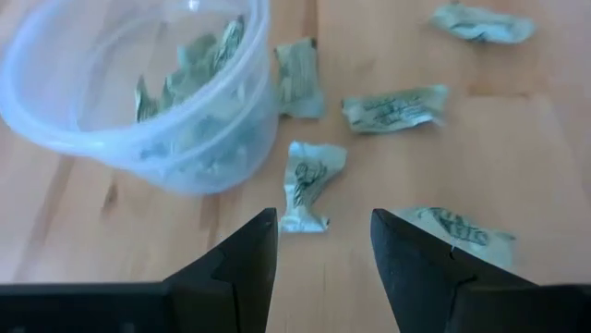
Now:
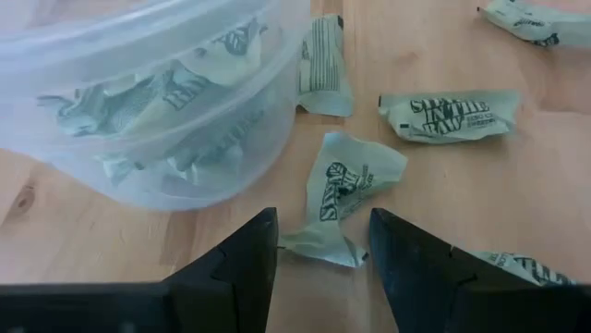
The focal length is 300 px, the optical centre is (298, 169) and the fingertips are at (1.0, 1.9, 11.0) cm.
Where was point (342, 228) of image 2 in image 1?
[310, 209]
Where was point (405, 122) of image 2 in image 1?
[358, 119]
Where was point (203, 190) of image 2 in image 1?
[222, 178]
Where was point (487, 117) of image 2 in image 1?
[418, 109]
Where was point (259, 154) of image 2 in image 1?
[257, 151]
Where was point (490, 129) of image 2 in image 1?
[421, 117]
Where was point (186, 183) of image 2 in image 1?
[211, 175]
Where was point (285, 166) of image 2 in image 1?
[275, 158]
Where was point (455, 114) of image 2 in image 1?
[395, 109]
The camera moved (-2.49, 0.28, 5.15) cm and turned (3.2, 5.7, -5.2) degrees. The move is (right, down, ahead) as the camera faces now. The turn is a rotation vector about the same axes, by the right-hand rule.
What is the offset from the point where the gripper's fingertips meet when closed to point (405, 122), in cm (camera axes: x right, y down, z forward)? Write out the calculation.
Same point in image 1: (358, 119)
Lens distortion: small
With the camera's turn undone = (358, 119) rotated by (-3.2, -5.7, 5.2) degrees = (331, 141)
Shift in x = 331 - 405 = -74 px
Pixels from centre = 331 - 298 = 33 px
Depth = (focal length * move right - pixels from centre * move ahead) / shift = (300 * (-2.49) - 33 * 5.15) / (-74) = (-747 - 169.95) / (-74) = -916.95 / (-74) = 12.4 cm
Right of the camera = (x - centre x) * depth / focal length = (405 - 298) * 12.4 / 300 = 4.4 cm
Down from the camera = (y - centre y) * depth / focal length = (122 - 169) * 12.4 / 300 = -1.9 cm
Offset = (right, down, depth) - fingertips = (4.4, -1.9, 12.4) - (1.0, 1.9, 11.0) = (3.4, -3.8, 1.4) cm
Between the fingers? no
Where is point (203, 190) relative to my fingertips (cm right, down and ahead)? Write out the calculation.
Same point in image 1: (222, 178)
Lens distortion: small, but the parallax is too slight for a reliable depth
Depth ~ 11.0 cm
Right of the camera = (x - centre x) * depth / focal length = (203 - 298) * 11.0 / 300 = -3.5 cm
Down from the camera = (y - centre y) * depth / focal length = (190 - 169) * 11.0 / 300 = 0.8 cm
Offset = (right, down, depth) - fingertips = (-3.5, 0.8, 11.0) - (1.0, 1.9, 11.0) = (-4.5, -1.1, 0.0) cm
Between the fingers? maybe
